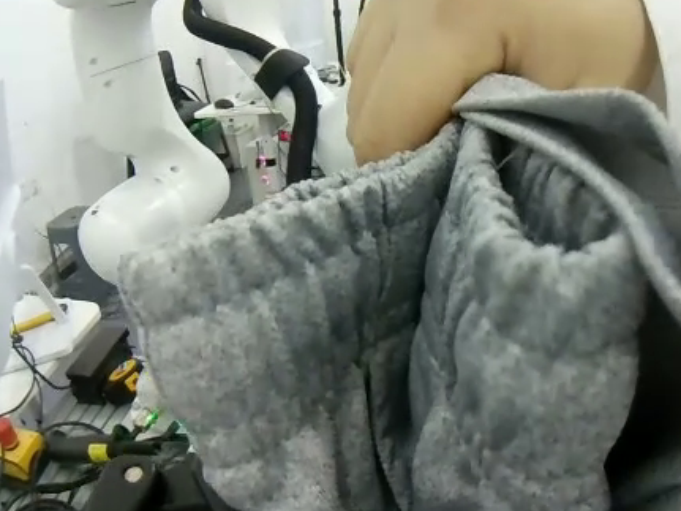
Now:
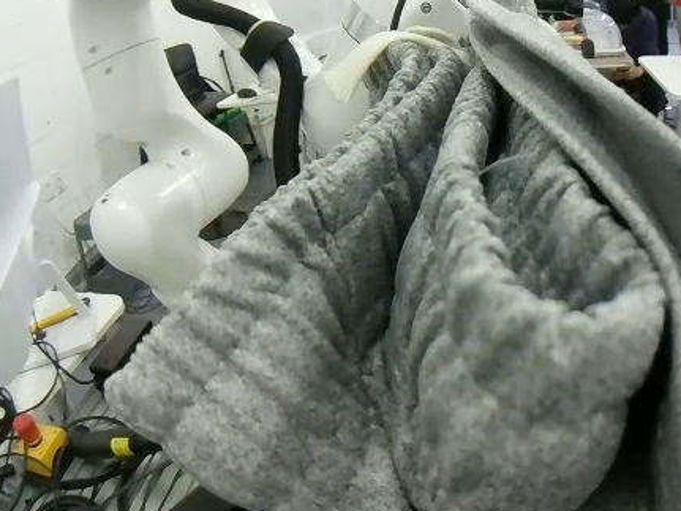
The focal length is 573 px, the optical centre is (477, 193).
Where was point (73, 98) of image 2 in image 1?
[50, 99]
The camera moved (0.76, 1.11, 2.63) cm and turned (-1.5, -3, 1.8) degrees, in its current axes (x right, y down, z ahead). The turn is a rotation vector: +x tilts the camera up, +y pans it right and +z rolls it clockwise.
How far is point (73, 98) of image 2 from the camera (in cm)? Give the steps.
Match in image 1: (50, 99)
Lens distortion: too large to triangulate
Depth by eye ≈ 263.7 cm
